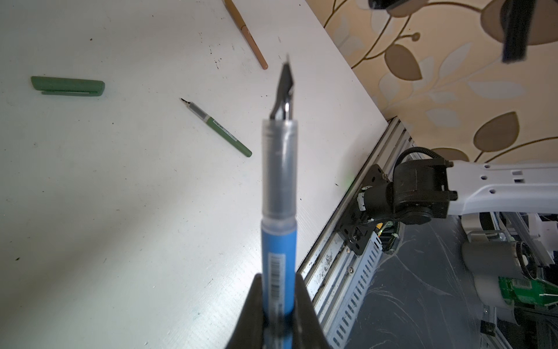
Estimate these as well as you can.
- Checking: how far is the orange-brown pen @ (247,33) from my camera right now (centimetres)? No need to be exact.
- 36 cm
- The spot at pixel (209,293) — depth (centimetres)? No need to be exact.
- 24 cm
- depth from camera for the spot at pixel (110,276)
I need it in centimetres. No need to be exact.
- 20 cm
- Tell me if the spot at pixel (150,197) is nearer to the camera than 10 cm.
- no
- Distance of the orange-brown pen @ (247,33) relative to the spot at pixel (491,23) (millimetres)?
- 477 mm
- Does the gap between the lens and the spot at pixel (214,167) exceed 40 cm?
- no
